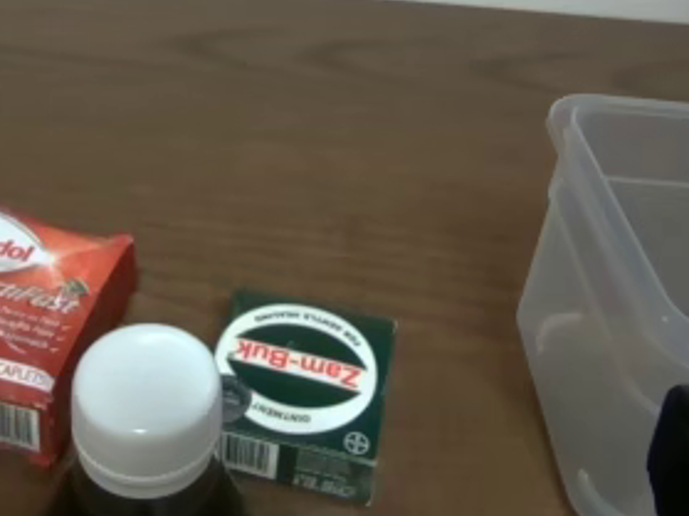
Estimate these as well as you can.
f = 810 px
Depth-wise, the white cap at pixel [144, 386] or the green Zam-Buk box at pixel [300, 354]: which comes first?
white cap
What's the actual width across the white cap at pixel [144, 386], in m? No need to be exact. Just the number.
0.03
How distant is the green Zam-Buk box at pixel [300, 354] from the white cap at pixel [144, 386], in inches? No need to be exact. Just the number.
5
